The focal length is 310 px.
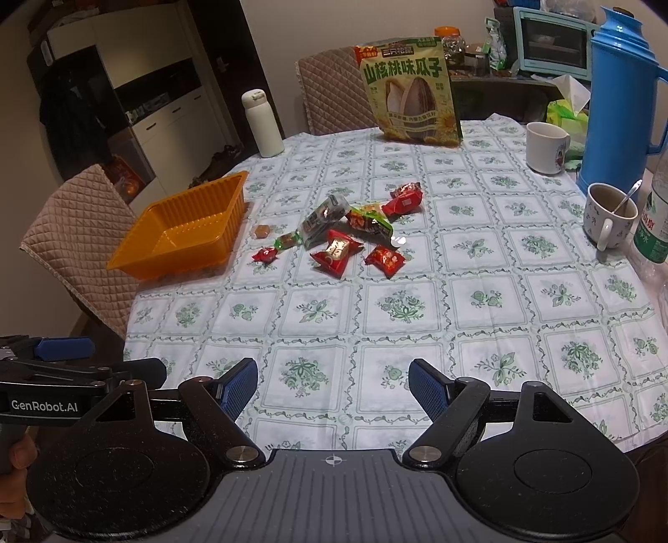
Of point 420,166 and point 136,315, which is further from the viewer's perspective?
point 420,166

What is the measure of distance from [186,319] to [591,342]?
522 millimetres

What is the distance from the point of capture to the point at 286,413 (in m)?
0.294

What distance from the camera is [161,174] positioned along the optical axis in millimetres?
2147

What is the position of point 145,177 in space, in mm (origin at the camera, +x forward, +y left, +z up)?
(2020, 1474, 877)

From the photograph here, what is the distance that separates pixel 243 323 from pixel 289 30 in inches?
58.13

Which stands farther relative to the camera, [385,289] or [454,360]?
[385,289]

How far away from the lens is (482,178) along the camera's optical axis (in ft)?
1.608

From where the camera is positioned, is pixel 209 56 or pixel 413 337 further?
pixel 209 56

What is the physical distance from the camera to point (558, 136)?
430 millimetres

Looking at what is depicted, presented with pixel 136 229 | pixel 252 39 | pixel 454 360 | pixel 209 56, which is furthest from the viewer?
pixel 209 56

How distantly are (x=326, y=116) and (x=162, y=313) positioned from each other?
1166mm

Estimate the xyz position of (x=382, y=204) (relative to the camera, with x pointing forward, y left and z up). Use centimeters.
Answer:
(49.3, -7.9, 13.7)

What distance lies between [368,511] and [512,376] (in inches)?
10.97

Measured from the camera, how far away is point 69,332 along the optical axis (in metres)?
1.617

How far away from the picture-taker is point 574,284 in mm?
303

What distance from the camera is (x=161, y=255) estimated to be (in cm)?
44.8

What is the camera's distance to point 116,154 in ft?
6.051

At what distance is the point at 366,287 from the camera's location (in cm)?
38.0

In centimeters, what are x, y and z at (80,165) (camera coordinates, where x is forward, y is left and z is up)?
(151.4, 177.1, 86.6)

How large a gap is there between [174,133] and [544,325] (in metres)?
2.902

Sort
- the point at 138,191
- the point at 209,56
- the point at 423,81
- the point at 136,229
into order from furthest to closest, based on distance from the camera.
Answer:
the point at 209,56
the point at 138,191
the point at 136,229
the point at 423,81

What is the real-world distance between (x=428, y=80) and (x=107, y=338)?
2022mm
